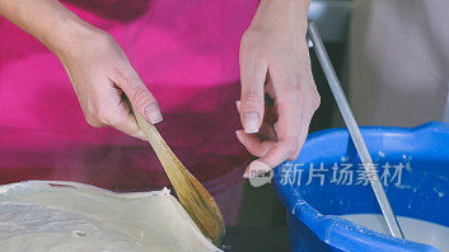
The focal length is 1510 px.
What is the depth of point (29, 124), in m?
1.721
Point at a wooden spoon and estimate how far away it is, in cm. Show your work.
Position in the image: (186, 185)
Edges: (135, 110), (221, 239)
Size in pixels = √((221 − 135)² + (239 − 110)²) = 155 px
Physical size ≈ 14.3 cm
Depth = focal length × physical size / size in pixels = 1510 × 14.3 / 155 = 139.3 cm
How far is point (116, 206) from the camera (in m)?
1.472
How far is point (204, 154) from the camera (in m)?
1.782
